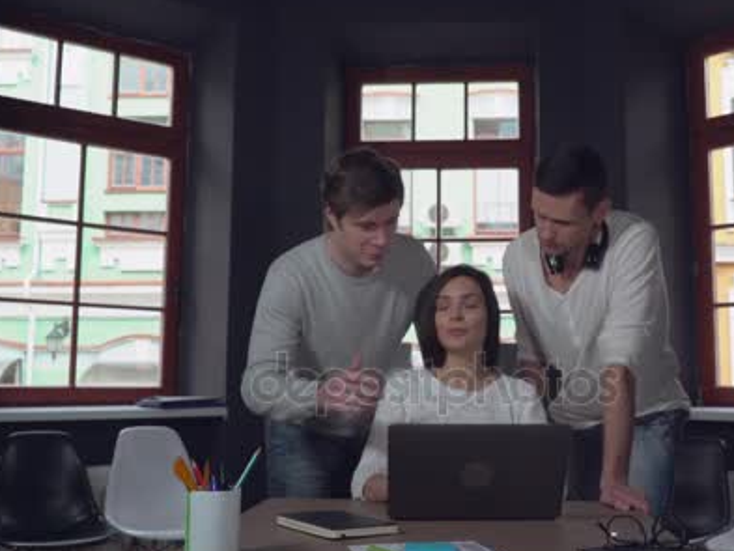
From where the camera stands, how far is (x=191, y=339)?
4.05m

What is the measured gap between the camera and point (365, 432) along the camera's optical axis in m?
2.34

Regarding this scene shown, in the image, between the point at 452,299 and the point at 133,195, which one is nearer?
the point at 452,299

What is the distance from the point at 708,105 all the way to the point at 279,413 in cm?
260

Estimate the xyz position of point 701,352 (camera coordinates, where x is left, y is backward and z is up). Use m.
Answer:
(-1.40, -3.84, -0.32)

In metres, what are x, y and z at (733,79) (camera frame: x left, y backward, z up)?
(-1.56, -3.87, 0.83)

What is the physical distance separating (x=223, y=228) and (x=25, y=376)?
0.96 metres

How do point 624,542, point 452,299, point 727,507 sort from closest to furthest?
point 624,542 → point 452,299 → point 727,507

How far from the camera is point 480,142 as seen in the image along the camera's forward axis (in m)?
4.10

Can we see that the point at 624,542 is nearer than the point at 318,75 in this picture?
Yes

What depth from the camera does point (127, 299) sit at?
159 inches

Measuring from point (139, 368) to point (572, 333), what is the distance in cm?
232

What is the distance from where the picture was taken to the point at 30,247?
12.5 feet

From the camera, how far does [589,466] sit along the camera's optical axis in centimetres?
225

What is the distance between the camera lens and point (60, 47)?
3.89m

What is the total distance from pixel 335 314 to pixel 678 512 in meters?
1.61

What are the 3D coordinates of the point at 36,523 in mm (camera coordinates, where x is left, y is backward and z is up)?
(1102, -3228, -831)

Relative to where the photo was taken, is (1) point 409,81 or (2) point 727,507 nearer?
(2) point 727,507

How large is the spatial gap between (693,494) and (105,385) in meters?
2.36

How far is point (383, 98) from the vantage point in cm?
422

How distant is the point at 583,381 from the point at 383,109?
89.7 inches

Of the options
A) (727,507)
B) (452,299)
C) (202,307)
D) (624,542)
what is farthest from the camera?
(202,307)

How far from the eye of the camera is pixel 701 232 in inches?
154
